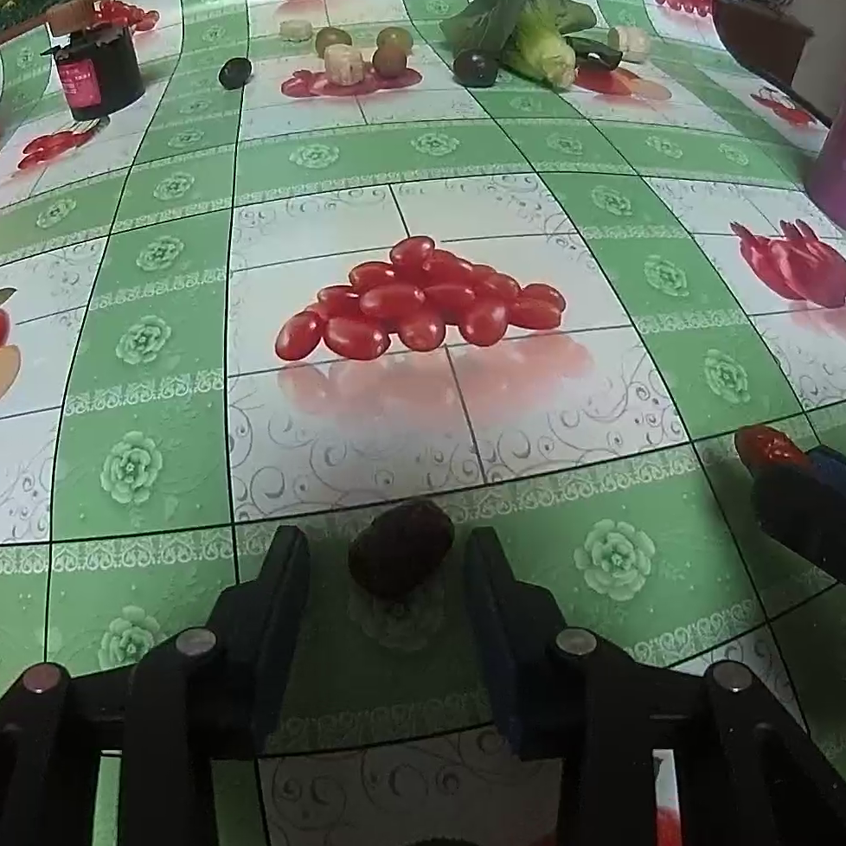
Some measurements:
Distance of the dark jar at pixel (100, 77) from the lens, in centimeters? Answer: 27 centimeters
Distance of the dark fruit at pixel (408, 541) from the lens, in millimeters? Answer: 116 millimeters
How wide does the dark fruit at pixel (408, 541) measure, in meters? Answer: 0.02 meters
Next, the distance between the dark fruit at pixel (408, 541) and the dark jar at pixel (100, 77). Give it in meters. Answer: 0.35 meters
